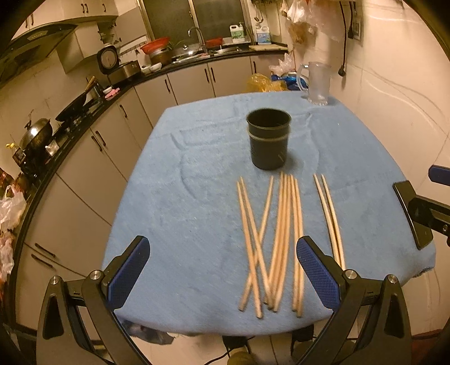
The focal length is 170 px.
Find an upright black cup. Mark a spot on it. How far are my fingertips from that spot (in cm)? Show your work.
Where the fingertips would meet: pixel (223, 232), depth ≈ 13.1 cm
Upright black cup: pixel (268, 139), depth ≈ 27.7 cm
Ahead = object depth − fingertip depth = 27.7 − 13.1 = 14.6 cm
Right of the fingertips ≈ 7.6 cm
Down from the fingertips ≈ -11.6 cm
Total distance = √(ahead² + right² + down²) = √(14.6² + 7.6² + (-11.6)²) = 20.1 cm
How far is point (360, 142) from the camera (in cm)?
34.3
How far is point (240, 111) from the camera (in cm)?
50.9
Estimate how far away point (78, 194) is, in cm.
69.0
